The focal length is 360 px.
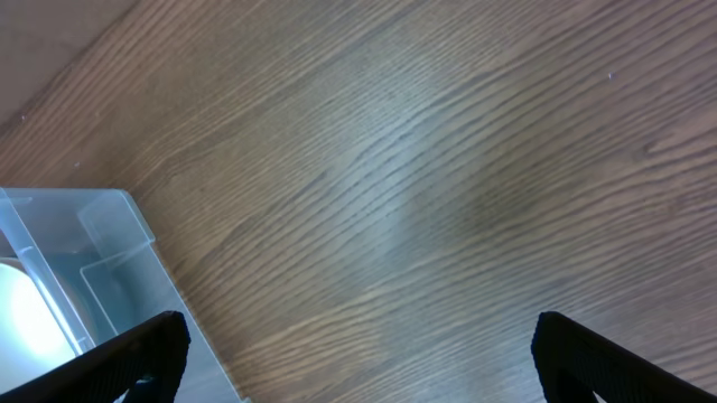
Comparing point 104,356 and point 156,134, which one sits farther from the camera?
point 156,134

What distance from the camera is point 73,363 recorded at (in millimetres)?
64

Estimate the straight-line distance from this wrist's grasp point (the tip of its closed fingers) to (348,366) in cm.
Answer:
30.6

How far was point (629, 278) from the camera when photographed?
0.302 metres

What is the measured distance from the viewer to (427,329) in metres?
0.347

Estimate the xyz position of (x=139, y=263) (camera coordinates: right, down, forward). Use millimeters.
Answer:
(-243, 72, 406)

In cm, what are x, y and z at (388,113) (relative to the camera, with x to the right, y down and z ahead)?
(3.0, -7.9, 33.0)

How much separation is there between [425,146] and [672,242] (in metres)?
0.214

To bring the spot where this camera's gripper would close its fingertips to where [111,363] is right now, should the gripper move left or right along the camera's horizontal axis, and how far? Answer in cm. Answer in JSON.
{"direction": "left", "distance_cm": 4.6}

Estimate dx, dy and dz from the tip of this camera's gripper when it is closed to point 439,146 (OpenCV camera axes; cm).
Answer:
(7.5, -8.3, 22.9)

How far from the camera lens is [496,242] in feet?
1.058

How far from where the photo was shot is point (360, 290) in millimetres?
357

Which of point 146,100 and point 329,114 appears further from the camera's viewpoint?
point 146,100

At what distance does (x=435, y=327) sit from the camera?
13.57 inches

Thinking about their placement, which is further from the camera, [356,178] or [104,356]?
[356,178]

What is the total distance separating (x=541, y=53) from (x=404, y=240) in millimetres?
196

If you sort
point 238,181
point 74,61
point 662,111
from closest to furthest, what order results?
point 662,111 → point 238,181 → point 74,61

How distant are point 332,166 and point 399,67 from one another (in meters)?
0.108

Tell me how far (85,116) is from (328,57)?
29.1 centimetres

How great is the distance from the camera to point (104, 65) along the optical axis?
0.392 metres

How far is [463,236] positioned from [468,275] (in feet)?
0.121

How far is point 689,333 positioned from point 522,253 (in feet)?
0.472

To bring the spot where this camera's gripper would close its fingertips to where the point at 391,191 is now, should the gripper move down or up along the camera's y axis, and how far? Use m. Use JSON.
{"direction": "up", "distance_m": 0.042}

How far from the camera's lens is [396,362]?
0.358 metres

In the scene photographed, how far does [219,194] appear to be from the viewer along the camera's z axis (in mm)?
379

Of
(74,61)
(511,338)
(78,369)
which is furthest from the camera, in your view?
(74,61)

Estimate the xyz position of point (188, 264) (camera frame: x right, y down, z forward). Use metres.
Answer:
(-0.183, 0.071, 0.398)
